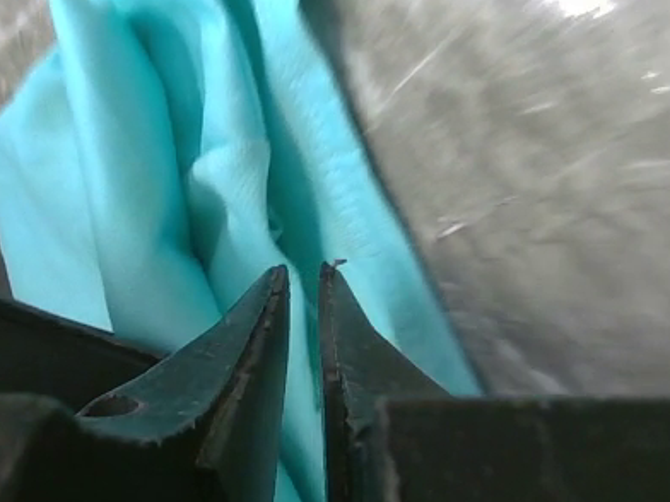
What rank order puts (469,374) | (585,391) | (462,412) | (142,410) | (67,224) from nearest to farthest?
(462,412) → (142,410) → (585,391) → (469,374) → (67,224)

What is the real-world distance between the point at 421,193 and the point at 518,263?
2.9cm

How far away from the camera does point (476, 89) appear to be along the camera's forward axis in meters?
0.145

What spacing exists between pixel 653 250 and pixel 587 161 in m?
0.021

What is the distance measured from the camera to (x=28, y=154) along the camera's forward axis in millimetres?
222

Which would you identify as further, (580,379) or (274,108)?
(274,108)

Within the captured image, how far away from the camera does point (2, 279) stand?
0.421m

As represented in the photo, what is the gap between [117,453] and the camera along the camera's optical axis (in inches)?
1.93

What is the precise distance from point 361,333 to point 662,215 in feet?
0.209

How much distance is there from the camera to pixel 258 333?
4.39 inches

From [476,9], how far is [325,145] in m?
0.053

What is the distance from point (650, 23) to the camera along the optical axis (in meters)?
0.116

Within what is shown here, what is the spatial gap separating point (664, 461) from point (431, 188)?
0.132 meters

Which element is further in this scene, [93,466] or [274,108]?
[274,108]

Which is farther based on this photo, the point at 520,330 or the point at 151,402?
the point at 520,330

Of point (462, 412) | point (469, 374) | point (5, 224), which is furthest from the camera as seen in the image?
point (5, 224)

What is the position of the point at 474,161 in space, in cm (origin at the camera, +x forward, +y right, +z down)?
(15.1, 3.1, -2.0)

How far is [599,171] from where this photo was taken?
0.431ft

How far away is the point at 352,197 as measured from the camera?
174 millimetres

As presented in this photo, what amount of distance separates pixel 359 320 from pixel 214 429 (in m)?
0.037

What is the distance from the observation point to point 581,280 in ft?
0.464

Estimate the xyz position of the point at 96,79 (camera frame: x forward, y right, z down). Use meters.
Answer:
(0.174, -0.063, -0.046)

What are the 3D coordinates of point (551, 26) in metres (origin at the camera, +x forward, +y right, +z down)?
(0.129, 0.042, -0.044)
